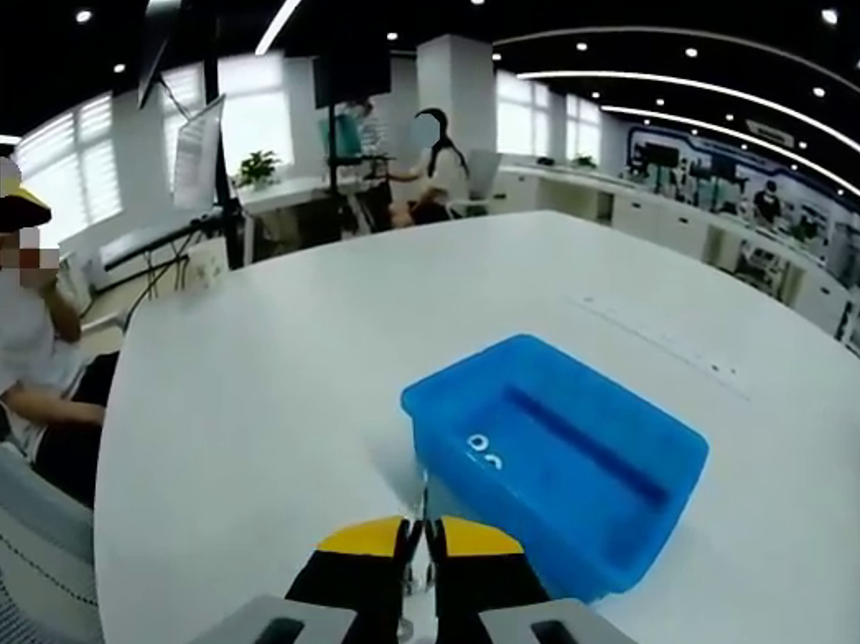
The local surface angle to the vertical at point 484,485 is 1 deg.
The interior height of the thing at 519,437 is 2 in.
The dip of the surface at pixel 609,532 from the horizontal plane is 0 deg.
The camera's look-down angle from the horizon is 29 deg.
